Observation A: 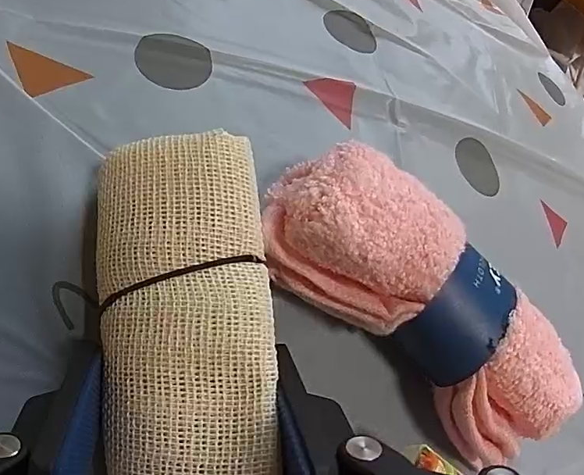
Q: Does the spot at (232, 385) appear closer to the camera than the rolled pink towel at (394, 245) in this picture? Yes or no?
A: yes
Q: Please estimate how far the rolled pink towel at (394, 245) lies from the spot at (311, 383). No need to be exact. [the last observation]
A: ~2 in
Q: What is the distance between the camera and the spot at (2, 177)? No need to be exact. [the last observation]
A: ~5 in
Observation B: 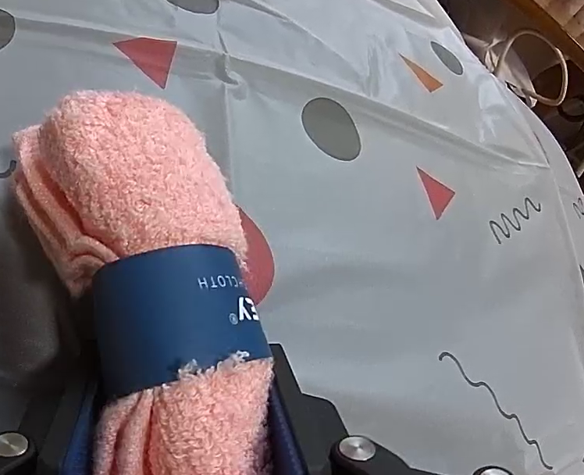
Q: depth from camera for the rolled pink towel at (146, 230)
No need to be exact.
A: ~4 in
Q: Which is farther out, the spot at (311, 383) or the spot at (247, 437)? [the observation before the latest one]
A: the spot at (311, 383)
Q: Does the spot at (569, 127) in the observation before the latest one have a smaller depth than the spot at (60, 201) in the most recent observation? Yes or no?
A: no
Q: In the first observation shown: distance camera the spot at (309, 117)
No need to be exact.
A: ~7 in
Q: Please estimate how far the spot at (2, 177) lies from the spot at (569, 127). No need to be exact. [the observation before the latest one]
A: ~14 in
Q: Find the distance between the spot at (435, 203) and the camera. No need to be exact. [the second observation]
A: ~9 in
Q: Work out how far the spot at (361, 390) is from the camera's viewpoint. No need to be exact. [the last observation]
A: ~6 in
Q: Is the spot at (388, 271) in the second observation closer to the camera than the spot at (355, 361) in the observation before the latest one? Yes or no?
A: no
